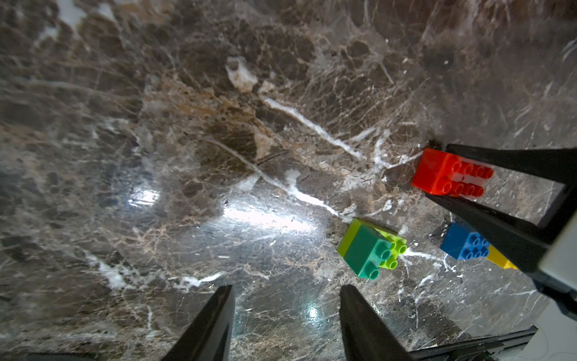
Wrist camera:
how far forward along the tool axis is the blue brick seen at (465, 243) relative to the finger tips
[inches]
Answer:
3.8
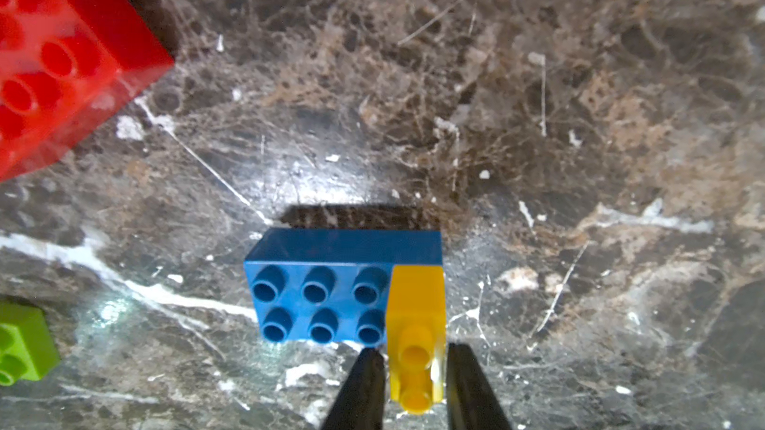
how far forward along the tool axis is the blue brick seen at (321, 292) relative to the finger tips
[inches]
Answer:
0.6
